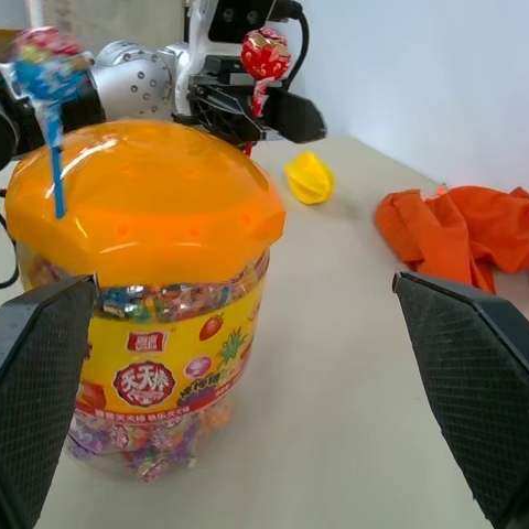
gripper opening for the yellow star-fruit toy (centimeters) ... 6.6
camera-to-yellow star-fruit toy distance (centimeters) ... 63.5
